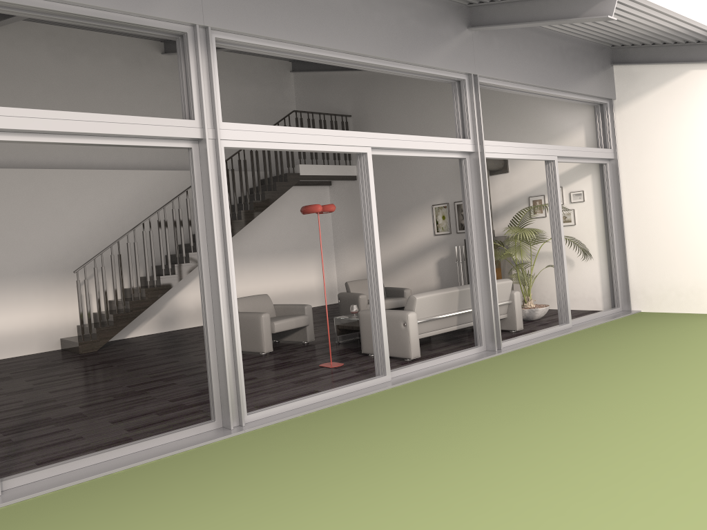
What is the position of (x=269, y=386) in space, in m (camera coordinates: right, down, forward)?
(-0.82, 1.43, 6.01)

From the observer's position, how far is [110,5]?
4.17 metres

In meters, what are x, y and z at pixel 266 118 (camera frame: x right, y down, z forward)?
(-2.03, -2.85, 14.19)

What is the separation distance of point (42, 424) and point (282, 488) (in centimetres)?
300

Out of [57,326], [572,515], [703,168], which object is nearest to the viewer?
[572,515]

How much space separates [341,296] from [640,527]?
7440 mm

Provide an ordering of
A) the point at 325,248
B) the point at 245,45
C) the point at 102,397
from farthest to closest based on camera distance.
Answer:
the point at 325,248 > the point at 102,397 > the point at 245,45

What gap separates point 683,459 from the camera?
3350 mm

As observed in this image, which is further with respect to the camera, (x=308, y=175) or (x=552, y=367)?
(x=308, y=175)

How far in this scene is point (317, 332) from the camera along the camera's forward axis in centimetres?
944

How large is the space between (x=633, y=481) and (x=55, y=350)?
9.33 metres

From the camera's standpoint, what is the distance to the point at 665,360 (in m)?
5.67

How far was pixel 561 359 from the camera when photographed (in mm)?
6081

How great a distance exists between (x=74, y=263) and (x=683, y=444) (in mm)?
9528

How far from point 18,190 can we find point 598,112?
29.8ft

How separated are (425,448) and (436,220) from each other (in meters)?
7.95

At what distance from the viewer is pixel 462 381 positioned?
5.53 m

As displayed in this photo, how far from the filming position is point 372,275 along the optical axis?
5.76 m

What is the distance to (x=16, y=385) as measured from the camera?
725cm

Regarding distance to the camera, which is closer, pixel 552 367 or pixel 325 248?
pixel 552 367

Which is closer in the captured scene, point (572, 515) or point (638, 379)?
point (572, 515)

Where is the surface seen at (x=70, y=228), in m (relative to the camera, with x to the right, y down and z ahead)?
(-4.78, -0.21, 10.34)

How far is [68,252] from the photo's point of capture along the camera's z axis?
10.3 metres
